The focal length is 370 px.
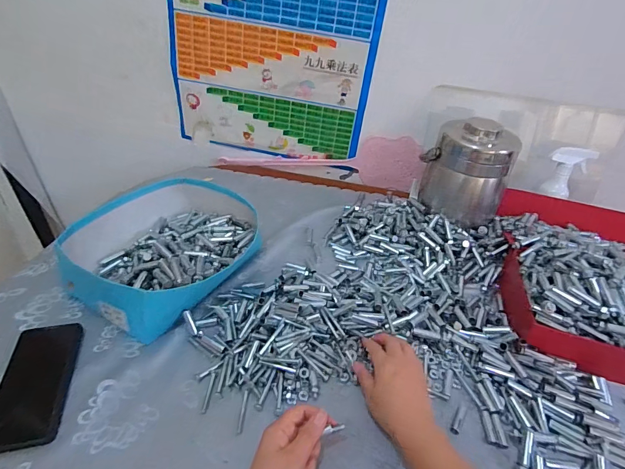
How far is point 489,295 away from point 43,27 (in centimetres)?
120.6

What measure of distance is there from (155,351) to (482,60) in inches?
32.92

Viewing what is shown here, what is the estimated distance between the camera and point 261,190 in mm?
870

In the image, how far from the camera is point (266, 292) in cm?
61.1

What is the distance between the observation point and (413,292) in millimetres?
630

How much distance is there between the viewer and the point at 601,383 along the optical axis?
52.1cm

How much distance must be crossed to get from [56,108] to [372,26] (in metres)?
0.914

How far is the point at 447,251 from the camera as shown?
2.334 feet

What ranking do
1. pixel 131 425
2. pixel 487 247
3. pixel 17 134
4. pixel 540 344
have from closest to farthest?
1. pixel 131 425
2. pixel 540 344
3. pixel 487 247
4. pixel 17 134

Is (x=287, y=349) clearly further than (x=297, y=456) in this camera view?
Yes

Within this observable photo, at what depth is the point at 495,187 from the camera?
0.728 metres

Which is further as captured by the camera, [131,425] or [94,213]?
[94,213]

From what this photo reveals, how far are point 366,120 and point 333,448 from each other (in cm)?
68.5

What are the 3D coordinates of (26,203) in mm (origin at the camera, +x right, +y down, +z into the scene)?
(-908, -100, 1186)

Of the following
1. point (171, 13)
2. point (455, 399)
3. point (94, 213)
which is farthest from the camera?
point (171, 13)

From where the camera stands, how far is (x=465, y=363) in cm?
54.4

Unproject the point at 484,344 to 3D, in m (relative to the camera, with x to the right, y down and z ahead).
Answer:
(0.255, 0.163, 0.556)

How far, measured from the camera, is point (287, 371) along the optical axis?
0.500 metres

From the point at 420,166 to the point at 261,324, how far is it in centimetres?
58.8

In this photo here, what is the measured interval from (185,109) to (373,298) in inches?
26.90

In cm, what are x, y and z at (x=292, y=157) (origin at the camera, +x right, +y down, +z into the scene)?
(-5.3, -20.0, 97.8)

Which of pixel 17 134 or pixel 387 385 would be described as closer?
pixel 387 385

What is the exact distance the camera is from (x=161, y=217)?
736mm
